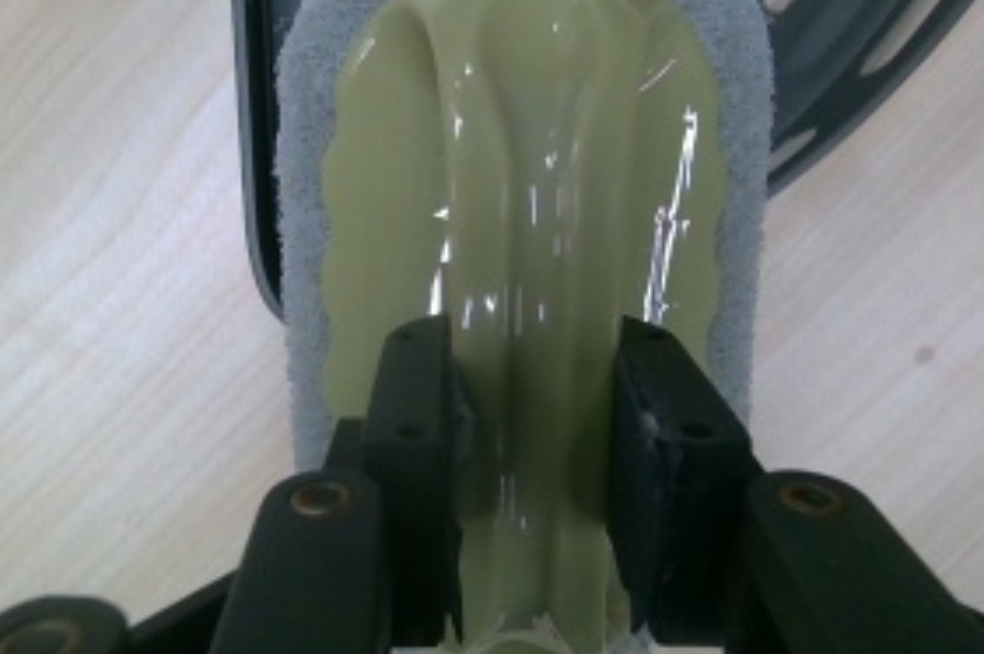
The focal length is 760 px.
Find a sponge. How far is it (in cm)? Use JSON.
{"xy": [344, 313], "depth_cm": 11.9}
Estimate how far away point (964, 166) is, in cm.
23.8
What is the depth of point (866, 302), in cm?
24.4
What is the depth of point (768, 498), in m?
0.07
